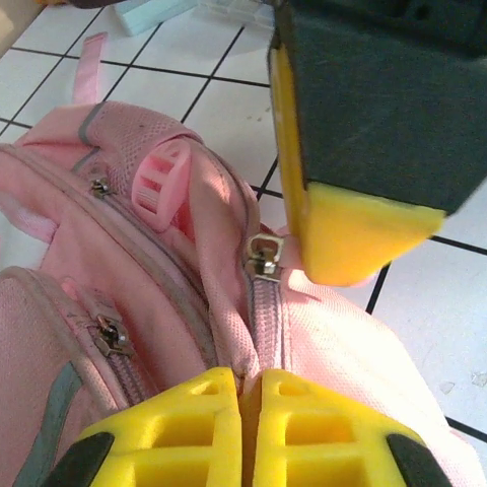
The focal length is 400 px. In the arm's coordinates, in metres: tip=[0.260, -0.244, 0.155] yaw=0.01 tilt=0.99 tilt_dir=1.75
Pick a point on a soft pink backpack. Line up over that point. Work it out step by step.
Soft pink backpack: pixel (118, 273)
Spot straight below the gripper: (307, 435)
Offset right in the image: about -0.054 m
Offset up in the image: about 0.049 m
Image right, in the arm's axes = (cos(yaw), sin(yaw)) = (cos(0.01), sin(0.01)) = (1.000, 0.010)
Image up, in the arm's axes = (-sin(yaw), cos(yaw)) = (-0.010, 1.000)
Move = offset right * image right + offset up * image up = -0.054 * (1.000, 0.010) + 0.049 * (-0.010, 1.000) = (-0.054, 0.048) m
Goal = tip + move = (0.260, -0.244) + (-0.054, 0.048) = (0.206, -0.196) m
Distance to move = sqrt((-0.054)^2 + 0.048^2) = 0.072 m
Already lined up (within 0.02 m)? 0.072 >= 0.02, so no
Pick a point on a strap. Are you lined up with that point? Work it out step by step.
Strap: pixel (86, 81)
Spot straight below the gripper: (307, 435)
Offset right in the image: about -0.196 m
Offset up in the image: about 0.336 m
Image right, in the arm's axes = (cos(yaw), sin(yaw)) = (cos(0.01), sin(0.01)) = (1.000, 0.010)
Image up, in the arm's axes = (-sin(yaw), cos(yaw)) = (-0.010, 1.000)
Move = offset right * image right + offset up * image up = -0.196 * (1.000, 0.010) + 0.336 * (-0.010, 1.000) = (-0.199, 0.334) m
Goal = tip + move = (0.260, -0.244) + (-0.199, 0.334) = (0.061, 0.090) m
Distance to move = sqrt((-0.199)^2 + 0.334^2) = 0.389 m
Lined up (within 0.02 m)? 0.389 >= 0.02, so no
